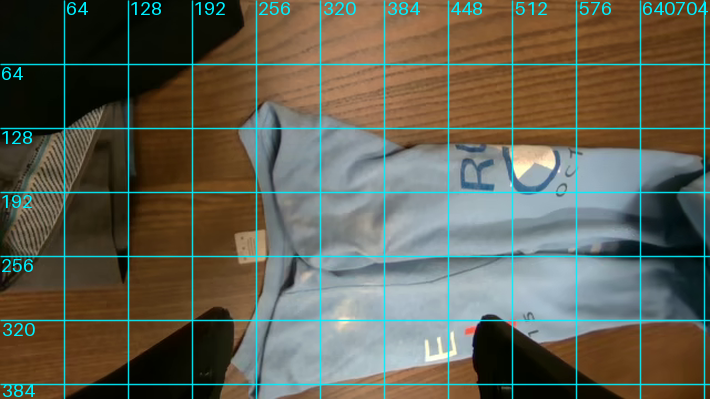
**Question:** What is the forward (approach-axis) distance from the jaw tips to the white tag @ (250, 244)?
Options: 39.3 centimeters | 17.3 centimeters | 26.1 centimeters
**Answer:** 17.3 centimeters

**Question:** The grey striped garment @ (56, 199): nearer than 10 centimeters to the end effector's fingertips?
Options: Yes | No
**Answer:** No

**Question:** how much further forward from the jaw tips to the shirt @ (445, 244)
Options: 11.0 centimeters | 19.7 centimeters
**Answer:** 19.7 centimeters

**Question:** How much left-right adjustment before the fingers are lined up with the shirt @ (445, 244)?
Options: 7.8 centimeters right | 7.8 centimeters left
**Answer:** 7.8 centimeters right

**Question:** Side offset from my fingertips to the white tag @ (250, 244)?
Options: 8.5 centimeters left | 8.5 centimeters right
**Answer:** 8.5 centimeters left

